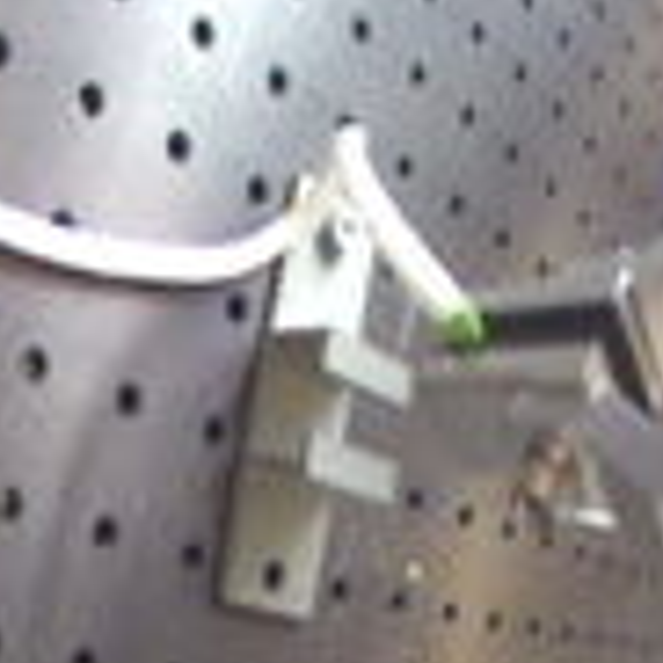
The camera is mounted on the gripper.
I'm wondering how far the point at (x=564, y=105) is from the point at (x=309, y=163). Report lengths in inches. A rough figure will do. 5 inches.
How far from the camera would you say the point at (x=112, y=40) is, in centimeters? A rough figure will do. 18 centimeters.
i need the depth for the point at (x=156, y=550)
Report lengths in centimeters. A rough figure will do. 18 centimeters.
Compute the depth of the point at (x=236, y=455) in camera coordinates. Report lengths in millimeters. 196 millimeters.
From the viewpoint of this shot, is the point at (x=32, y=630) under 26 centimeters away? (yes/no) Yes.
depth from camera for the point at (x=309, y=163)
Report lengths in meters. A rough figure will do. 0.21 meters.
